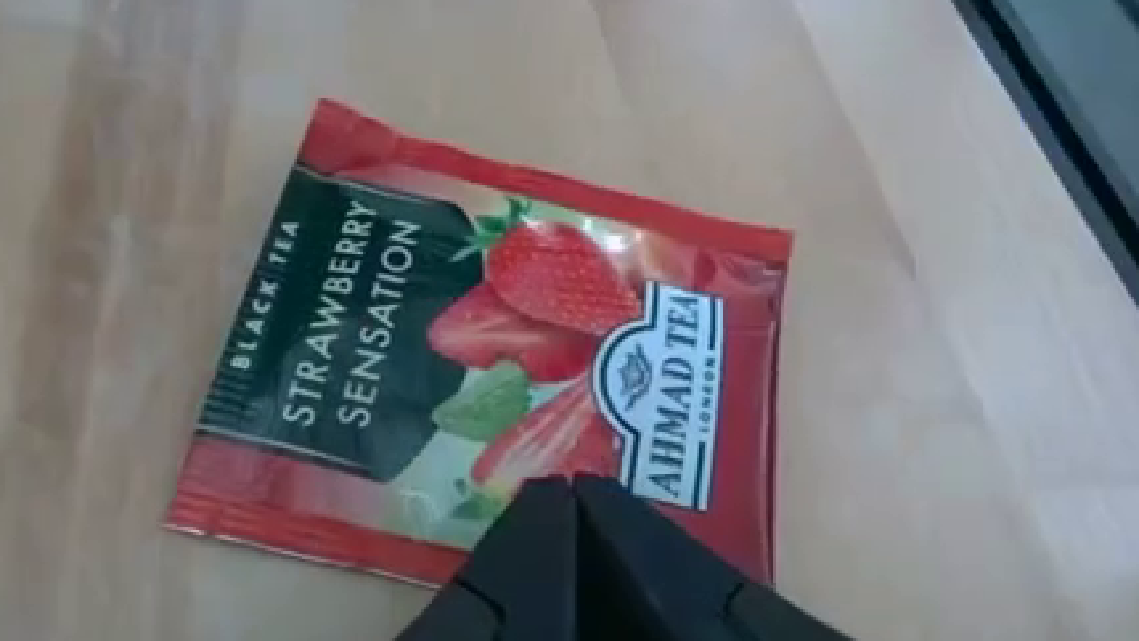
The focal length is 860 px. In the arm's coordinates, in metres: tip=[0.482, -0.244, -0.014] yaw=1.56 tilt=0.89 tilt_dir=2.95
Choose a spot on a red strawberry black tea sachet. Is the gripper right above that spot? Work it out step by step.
Red strawberry black tea sachet: pixel (507, 327)
Where the gripper would land: (519, 547)
Error right in the picture ≈ -0.003 m
Error up in the picture ≈ 0.032 m
Picture right, in the arm's axes = (cos(yaw), sin(yaw)) = (cos(1.56), sin(1.56)) = (0.011, 1.000)
Picture up, in the arm's axes = (-sin(yaw), cos(yaw)) = (-1.000, 0.011)
Move = error right * picture right + error up * picture up = -0.003 * (0.011, 1.000) + 0.032 * (-1.000, 0.011) = (-0.032, -0.003) m
Goal = tip + move = (0.482, -0.244) + (-0.032, -0.003) = (0.450, -0.247) m
Length of the move = sqrt((-0.032)^2 + (-0.003)^2) = 0.032 m
Lined up (within 0.02 m)? 0.032 >= 0.02, so no
